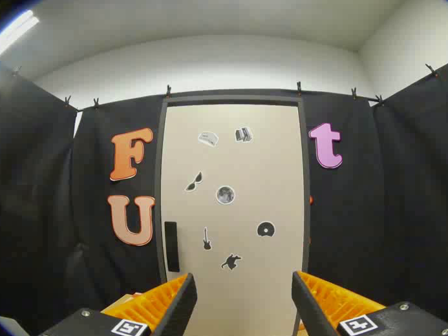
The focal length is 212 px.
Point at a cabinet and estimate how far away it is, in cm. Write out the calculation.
Location: (233, 217)
Edge pixels: (156, 218), (308, 218)
Span in the image = 308 − 156 = 152 px
True span ≈ 37.1 cm
Distance from the camera = focal length × true span / span in the image = 212 × 37.1 / 152 = 51.7 cm
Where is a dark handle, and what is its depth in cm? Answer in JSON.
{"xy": [171, 246], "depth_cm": 46.8}
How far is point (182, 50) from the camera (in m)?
1.297
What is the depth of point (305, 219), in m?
0.490
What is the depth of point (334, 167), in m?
1.025
